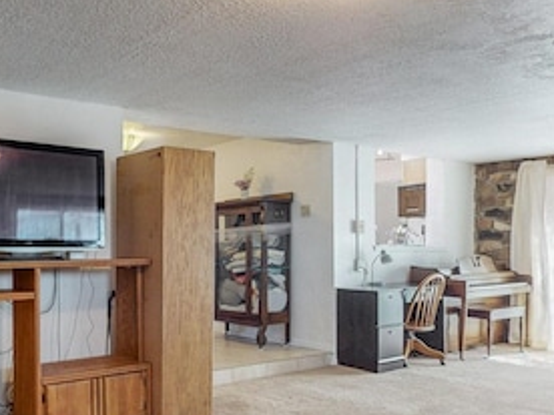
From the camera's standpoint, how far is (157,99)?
3809 millimetres

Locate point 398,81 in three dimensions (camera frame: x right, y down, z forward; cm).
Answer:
(70, -76, 368)

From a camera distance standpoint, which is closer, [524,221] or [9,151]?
[9,151]

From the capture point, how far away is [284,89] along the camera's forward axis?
377 centimetres

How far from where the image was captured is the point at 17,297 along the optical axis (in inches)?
117

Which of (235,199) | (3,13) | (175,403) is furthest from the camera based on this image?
(235,199)

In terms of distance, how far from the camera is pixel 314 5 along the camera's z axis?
2476mm

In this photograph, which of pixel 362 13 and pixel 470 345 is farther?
pixel 470 345

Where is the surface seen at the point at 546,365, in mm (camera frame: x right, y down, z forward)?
(2516, 1543, 5740)

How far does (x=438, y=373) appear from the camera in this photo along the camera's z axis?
205 inches

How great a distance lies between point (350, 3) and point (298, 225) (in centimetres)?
361

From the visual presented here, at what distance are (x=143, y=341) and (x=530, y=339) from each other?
4929mm

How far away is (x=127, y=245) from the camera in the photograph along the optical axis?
148 inches

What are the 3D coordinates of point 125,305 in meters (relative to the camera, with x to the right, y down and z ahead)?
(-1.07, 0.69, 3.75)

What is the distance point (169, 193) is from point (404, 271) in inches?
143

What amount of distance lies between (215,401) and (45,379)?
1.42m

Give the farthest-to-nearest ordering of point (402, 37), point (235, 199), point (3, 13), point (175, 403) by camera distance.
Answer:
point (235, 199) → point (175, 403) → point (402, 37) → point (3, 13)

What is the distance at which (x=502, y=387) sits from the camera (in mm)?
4766

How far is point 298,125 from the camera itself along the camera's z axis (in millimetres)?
4869

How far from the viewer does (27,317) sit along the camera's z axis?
3.10m

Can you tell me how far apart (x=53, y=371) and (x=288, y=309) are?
3.11 m

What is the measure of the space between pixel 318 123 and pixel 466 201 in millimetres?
3328
